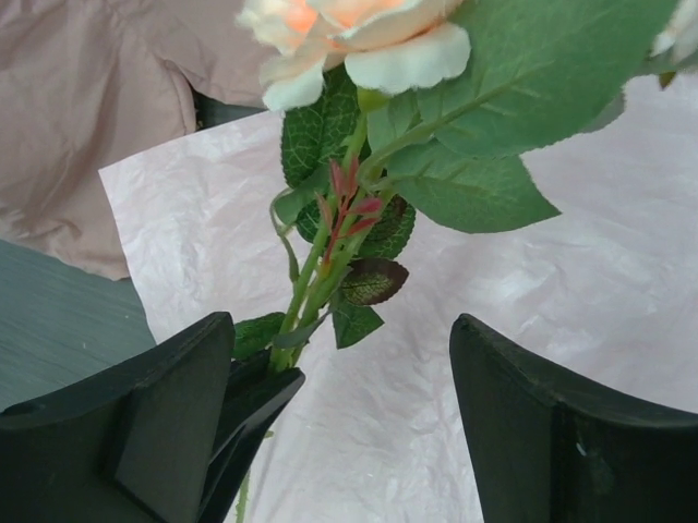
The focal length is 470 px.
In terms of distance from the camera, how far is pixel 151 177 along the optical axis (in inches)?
18.95

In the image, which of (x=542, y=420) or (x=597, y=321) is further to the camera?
(x=597, y=321)

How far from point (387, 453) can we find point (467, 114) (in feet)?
1.113

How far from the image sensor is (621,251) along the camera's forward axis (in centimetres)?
35.1

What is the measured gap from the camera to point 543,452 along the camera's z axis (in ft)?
0.261

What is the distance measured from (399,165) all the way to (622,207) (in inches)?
11.79

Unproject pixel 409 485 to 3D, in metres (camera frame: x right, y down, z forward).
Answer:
(0.049, 0.180, 0.376)

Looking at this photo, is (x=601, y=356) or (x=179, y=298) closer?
(x=601, y=356)

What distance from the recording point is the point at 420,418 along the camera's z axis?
1.252 feet

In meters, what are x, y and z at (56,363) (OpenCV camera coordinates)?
(-0.344, 0.120, 0.547)

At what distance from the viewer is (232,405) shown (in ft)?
0.574

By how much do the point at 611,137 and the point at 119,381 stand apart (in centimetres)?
39.5

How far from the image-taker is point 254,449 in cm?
20.3

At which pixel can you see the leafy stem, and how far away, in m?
(311, 283), 0.171 m

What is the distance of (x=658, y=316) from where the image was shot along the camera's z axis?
332 mm

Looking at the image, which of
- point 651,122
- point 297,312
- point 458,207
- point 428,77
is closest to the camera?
point 428,77

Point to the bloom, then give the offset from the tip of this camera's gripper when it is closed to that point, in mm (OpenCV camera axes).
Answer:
(360, 33), offset (6, -67, -51)

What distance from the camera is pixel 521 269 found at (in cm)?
37.4

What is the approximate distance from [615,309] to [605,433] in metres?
0.326
